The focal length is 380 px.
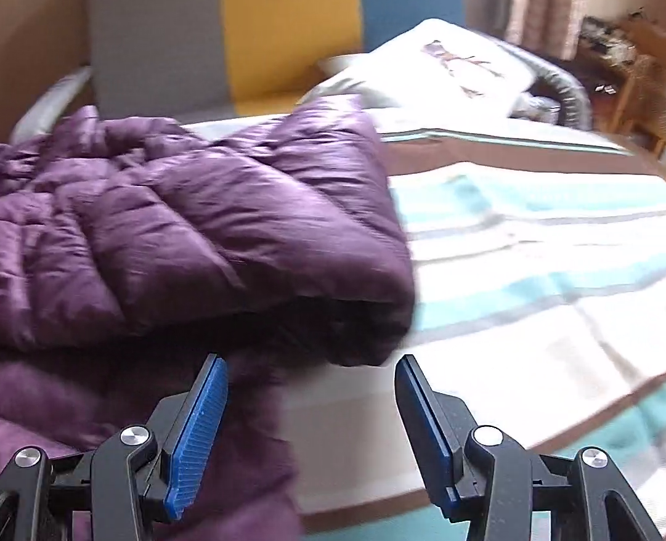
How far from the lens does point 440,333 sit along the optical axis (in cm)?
19.1

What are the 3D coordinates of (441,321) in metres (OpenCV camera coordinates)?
(0.058, 0.027, 0.196)

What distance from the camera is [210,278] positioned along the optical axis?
0.414 feet

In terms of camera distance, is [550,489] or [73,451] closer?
[550,489]

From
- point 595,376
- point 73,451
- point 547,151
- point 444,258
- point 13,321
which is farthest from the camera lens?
point 547,151

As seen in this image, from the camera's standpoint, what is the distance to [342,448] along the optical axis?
0.477ft

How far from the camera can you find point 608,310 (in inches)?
8.02

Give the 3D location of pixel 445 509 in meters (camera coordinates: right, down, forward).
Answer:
(0.025, 0.051, 0.067)

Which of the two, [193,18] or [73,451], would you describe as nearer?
[73,451]

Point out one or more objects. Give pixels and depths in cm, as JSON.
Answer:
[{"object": "striped bed", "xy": [589, 289], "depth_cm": 21.6}, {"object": "white pillow", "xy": [442, 65], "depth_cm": 66.3}]

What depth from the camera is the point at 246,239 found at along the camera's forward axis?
131mm

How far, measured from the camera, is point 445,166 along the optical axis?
30.5 cm

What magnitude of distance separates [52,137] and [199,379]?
0.318 metres

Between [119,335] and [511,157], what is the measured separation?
35.7 cm

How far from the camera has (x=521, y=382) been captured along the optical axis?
169 mm

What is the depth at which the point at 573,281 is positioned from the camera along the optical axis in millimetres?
221

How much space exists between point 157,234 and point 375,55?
722 millimetres

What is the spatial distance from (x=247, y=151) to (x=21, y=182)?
0.231m
